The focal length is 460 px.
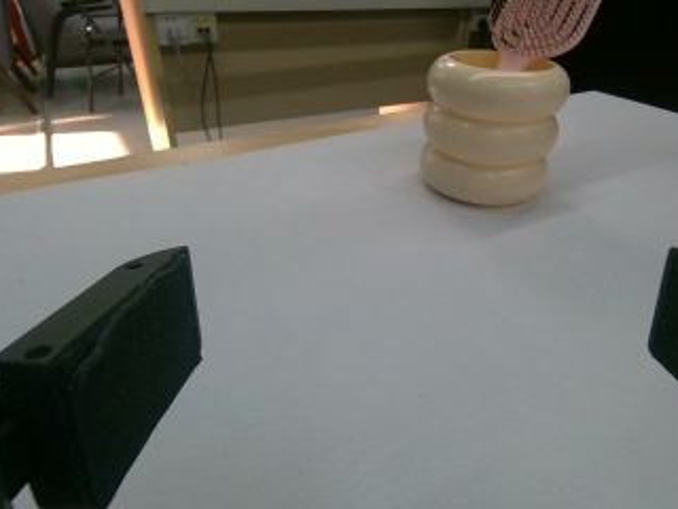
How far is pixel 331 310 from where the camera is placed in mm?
250

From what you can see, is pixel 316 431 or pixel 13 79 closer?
pixel 316 431

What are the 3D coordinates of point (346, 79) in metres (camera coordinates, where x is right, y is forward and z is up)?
(0.030, 1.703, 0.647)

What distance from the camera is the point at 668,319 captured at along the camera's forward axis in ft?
0.261

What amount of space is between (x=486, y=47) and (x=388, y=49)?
0.424 m

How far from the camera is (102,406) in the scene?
0.218ft

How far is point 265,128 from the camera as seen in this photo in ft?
5.395

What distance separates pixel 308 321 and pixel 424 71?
1.801 m

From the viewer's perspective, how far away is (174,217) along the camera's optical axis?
13.28 inches

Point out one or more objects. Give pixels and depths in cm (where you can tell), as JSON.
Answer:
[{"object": "cream ribbed holder", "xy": [496, 128], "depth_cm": 31.4}, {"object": "pink hairbrush", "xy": [543, 28]}]

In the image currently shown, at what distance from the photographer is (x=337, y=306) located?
0.830 feet

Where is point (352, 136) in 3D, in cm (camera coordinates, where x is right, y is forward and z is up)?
(1.5, 48.4, 12.3)

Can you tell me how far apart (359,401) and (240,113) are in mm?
1530

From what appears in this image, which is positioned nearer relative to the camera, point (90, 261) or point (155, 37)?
point (90, 261)

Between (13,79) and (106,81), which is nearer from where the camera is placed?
(13,79)

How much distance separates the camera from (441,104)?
328 millimetres

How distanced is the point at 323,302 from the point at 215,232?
0.353 ft

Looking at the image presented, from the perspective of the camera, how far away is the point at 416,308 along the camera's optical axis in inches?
9.85
